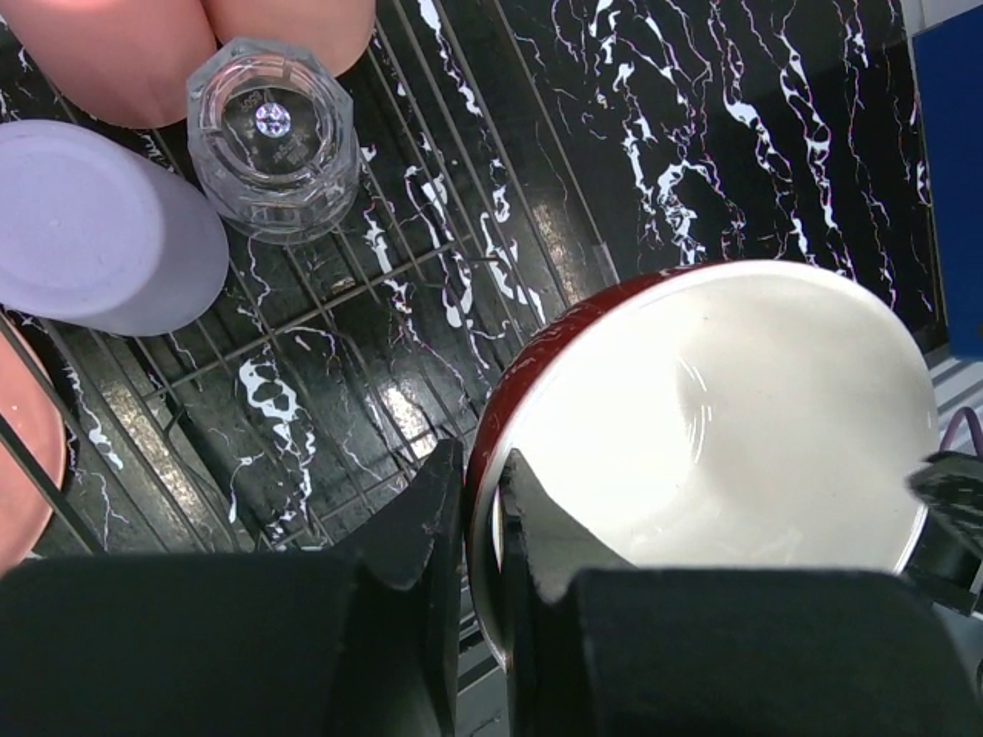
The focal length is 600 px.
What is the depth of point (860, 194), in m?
0.49
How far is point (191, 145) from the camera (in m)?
0.23
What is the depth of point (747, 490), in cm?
17.9
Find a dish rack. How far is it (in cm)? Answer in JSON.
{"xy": [257, 429], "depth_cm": 35.6}
